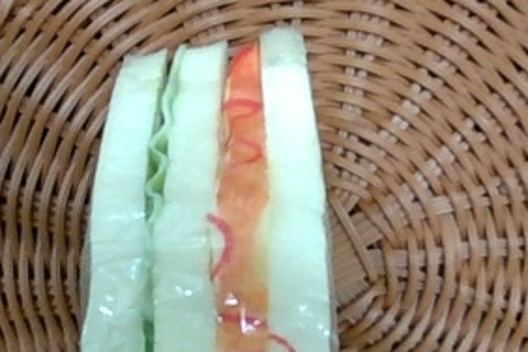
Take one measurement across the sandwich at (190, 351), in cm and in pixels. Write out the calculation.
True span ≈ 4.8 cm
Opposite edges: (81, 351), (336, 351)
Span in the image = 336 - 81 = 255 px
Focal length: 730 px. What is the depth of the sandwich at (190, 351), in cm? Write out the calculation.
Depth = focal length * true span / span in the image = 730 * 4.8 / 255 = 13.7 cm
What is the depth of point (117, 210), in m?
0.148
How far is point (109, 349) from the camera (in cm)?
13.5
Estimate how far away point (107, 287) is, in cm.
14.1
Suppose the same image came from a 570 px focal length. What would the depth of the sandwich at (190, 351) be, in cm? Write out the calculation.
Depth = focal length * true span / span in the image = 570 * 4.8 / 255 = 10.7 cm
